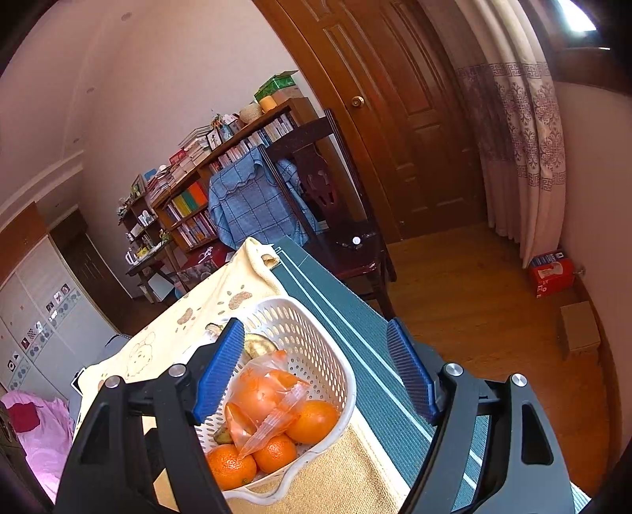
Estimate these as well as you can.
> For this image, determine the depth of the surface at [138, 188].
Its depth is about 82.4 inches.
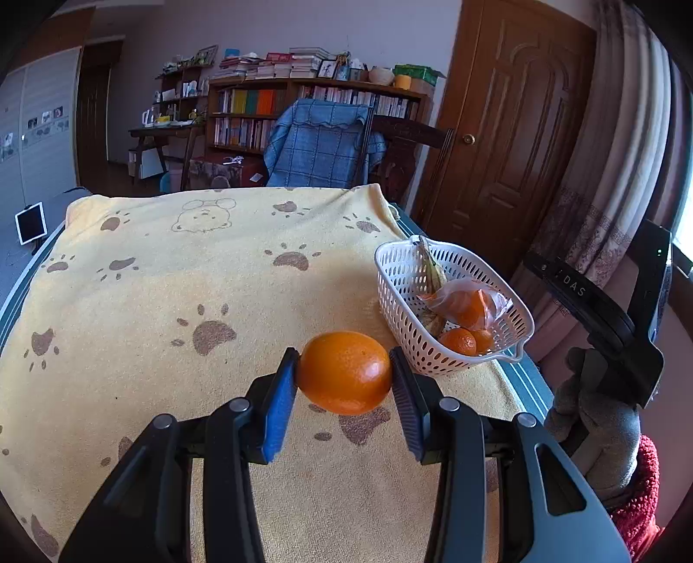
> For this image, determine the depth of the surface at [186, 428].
Its depth is about 2.5 inches.
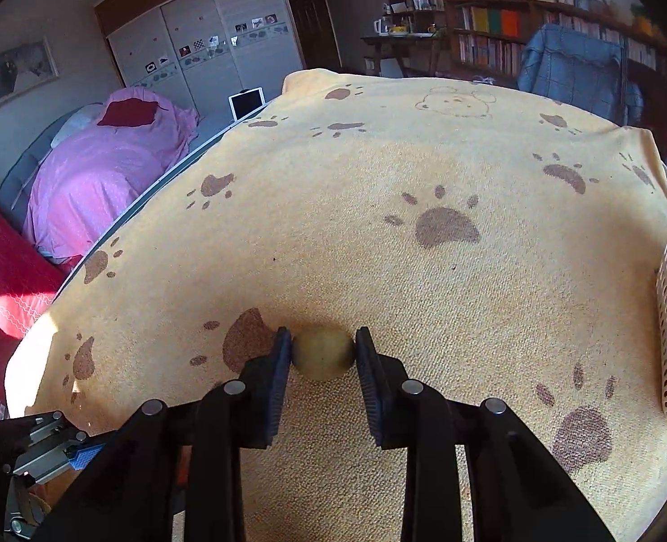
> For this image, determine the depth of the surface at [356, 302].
Its depth is about 6.1 inches.
